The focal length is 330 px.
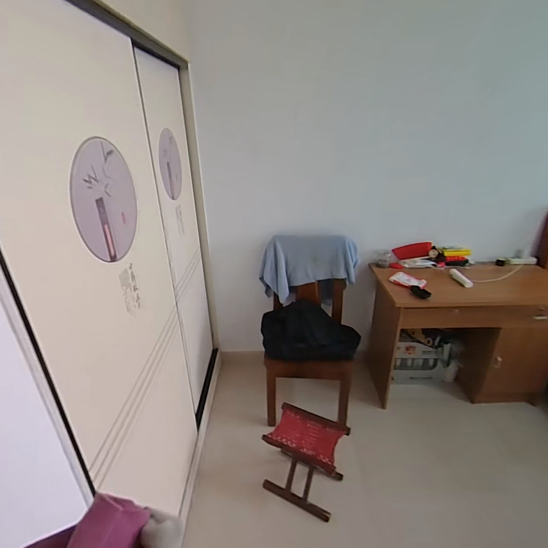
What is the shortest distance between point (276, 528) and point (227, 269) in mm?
1268

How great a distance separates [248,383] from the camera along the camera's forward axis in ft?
6.117

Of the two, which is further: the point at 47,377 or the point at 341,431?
the point at 341,431

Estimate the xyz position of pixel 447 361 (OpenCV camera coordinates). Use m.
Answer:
(1.091, 0.549, 2.075)

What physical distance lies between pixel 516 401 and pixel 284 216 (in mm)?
1677

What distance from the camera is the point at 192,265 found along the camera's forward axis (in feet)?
5.639

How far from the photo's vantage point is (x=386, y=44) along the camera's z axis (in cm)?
182.9

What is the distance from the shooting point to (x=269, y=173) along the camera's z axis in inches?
69.75

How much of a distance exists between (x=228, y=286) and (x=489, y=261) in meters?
1.725

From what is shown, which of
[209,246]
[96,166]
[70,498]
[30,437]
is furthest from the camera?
[209,246]

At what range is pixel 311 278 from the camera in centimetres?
187.3

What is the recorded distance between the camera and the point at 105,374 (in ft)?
2.520

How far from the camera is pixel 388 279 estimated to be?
5.945 ft

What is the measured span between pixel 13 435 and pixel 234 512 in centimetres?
123.7

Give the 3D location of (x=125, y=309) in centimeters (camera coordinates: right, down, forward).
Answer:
(-38.8, 9.3, 85.9)

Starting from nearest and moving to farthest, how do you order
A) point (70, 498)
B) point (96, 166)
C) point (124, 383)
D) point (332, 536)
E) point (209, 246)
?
1. point (70, 498)
2. point (96, 166)
3. point (124, 383)
4. point (332, 536)
5. point (209, 246)

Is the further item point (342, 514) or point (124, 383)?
point (342, 514)

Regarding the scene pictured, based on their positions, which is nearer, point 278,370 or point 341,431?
point 341,431

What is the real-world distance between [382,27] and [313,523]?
8.241 feet

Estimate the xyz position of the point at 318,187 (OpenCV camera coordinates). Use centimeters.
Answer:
(23.5, -46.0, 175.5)

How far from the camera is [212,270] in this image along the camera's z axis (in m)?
1.967

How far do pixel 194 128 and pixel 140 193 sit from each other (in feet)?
2.711

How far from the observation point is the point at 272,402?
5.812 feet
